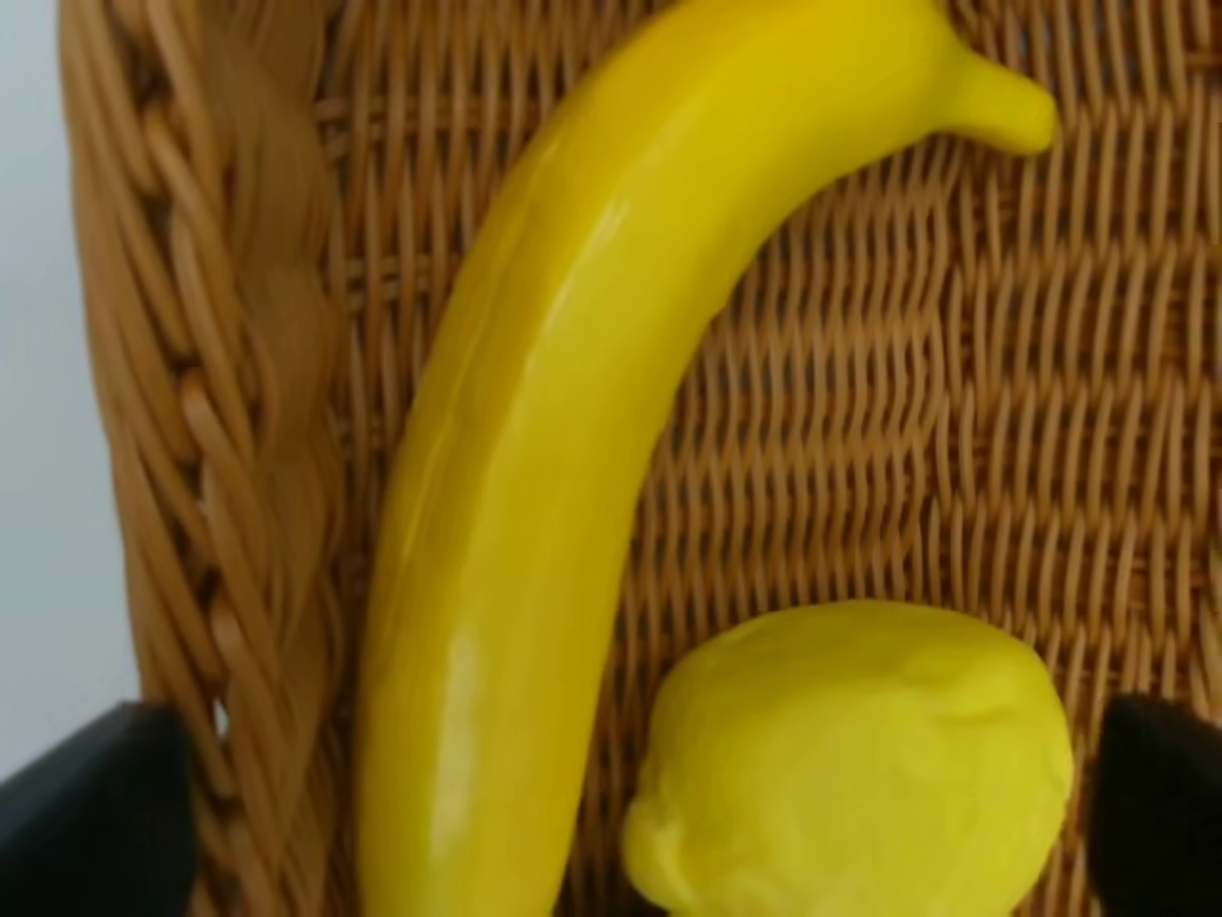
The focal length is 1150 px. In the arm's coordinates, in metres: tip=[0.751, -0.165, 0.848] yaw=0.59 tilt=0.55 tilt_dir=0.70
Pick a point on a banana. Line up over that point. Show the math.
Banana: at (571, 440)
Where the gripper would land: (468, 599)
Offset right in the picture ≈ 0.017 m
Offset up in the picture ≈ 0.020 m
Picture right, in the arm's axes = (cos(yaw), sin(yaw)) = (cos(0.59), sin(0.59)) = (0.831, 0.556)
Picture up, in the arm's axes = (-sin(yaw), cos(yaw)) = (-0.556, 0.831)
Move = offset right × picture right + offset up × picture up = 0.017 × (0.831, 0.556) + 0.020 × (-0.556, 0.831) = (0.003, 0.026) m
Goal = tip + move = (0.751, -0.165) + (0.003, 0.026) = (0.754, -0.139) m
Distance to move = √(0.003² + 0.026²) = 0.026 m
Lined up before moving (within 0.02 m)? 0.026 ≥ 0.02, so no
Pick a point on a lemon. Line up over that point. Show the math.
Lemon: at (850, 765)
Where the gripper would land: (468, 599)
Offset right in the picture ≈ 0.052 m
Offset up in the picture ≈ -0.031 m
Picture right, in the arm's axes = (cos(yaw), sin(yaw)) = (cos(0.59), sin(0.59)) = (0.831, 0.556)
Picture up, in the arm's axes = (-sin(yaw), cos(yaw)) = (-0.556, 0.831)
Move = offset right × picture right + offset up × picture up = 0.052 × (0.831, 0.556) + (-0.031) × (-0.556, 0.831) = (0.060, 0.003) m
Goal = tip + move = (0.751, -0.165) + (0.060, 0.003) = (0.811, -0.162) m
Distance to move = √(0.060² + 0.003²) = 0.060 m
Lined up before moving (within 0.02 m)? 0.060 ≥ 0.02, so no
